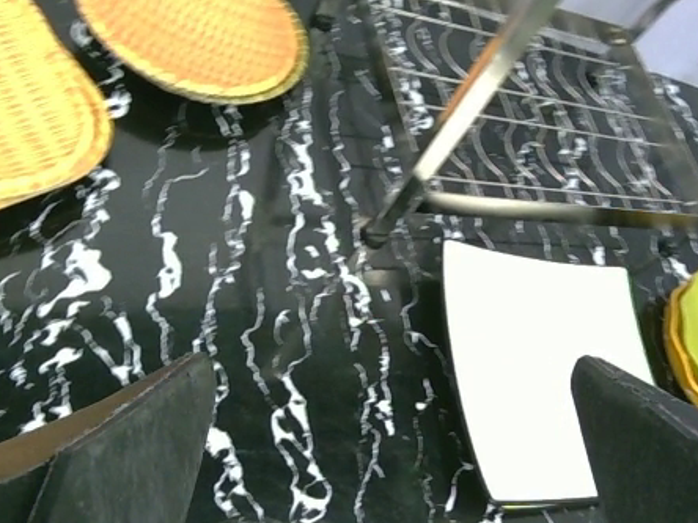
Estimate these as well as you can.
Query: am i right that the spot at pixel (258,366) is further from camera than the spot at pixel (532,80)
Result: No
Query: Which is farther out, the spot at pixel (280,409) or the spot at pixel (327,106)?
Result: spot at pixel (327,106)
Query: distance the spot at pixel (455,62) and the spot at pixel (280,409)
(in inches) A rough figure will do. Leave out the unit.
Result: 18
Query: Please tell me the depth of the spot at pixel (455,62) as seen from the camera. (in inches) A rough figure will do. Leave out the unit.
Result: 28
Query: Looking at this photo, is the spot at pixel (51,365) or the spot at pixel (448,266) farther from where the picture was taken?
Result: spot at pixel (448,266)
